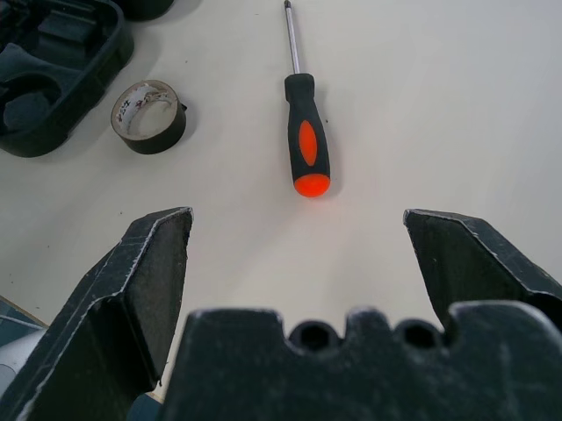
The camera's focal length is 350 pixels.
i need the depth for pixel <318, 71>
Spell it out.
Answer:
Two hundred sixty-three millimetres.
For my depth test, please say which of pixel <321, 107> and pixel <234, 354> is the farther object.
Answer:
Pixel <321, 107>.
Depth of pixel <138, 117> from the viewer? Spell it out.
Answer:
Two hundred fifty-five millimetres.
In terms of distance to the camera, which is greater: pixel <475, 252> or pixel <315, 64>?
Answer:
Pixel <315, 64>.
